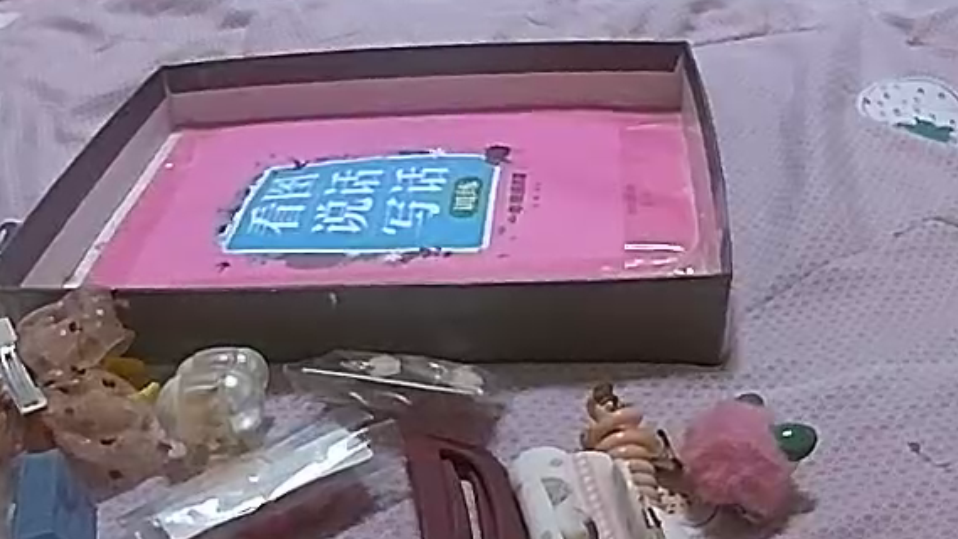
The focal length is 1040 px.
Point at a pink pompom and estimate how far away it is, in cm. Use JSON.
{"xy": [734, 465], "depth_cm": 30.2}
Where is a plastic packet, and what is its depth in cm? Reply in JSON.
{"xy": [314, 457], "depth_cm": 33.0}
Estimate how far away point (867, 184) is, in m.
0.451
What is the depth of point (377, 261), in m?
0.449
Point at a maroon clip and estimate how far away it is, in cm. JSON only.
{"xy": [463, 502], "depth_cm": 31.0}
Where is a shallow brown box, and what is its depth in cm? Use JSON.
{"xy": [650, 314], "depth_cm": 37.1}
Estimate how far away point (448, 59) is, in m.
0.546
